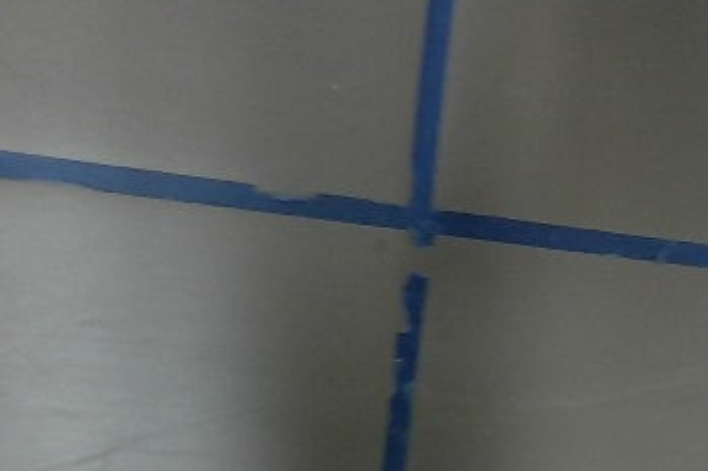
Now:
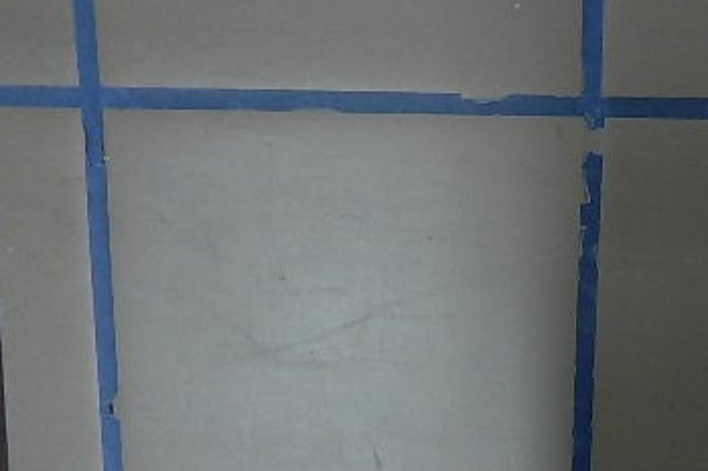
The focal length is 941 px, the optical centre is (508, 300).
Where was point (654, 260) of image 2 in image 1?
[477, 404]
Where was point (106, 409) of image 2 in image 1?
out of view
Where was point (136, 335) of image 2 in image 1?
out of view
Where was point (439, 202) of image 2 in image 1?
[219, 316]
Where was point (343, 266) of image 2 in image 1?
[87, 387]
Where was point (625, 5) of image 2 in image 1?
[469, 106]
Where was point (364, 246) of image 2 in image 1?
[116, 364]
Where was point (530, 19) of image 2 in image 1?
[353, 108]
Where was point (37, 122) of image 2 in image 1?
out of view
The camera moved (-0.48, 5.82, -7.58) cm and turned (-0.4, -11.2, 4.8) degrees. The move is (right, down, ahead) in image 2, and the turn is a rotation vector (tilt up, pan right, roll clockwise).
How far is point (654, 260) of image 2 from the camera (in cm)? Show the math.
Same point in image 1: (477, 404)
Lens distortion: small
Without the rotation = (477, 404) rotated by (0.4, 11.2, -4.8) degrees = (671, 393)
Parallax in y = 393 - 260 = 133 px
Pixels from centre = 393 - 300 = 93 px
Depth = (focal length · move down - pixels from centre · move ahead) / parallax = (941 · 5.82 - 93 · (-7.58)) / 133 = (5476.62 - (-704.94)) / 133 = 6181.56 / 133 = 46.5 cm
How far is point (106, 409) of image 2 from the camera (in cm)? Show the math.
Same point in image 1: out of view, so can't triangulate
Depth by eye ≈ 47.9 cm
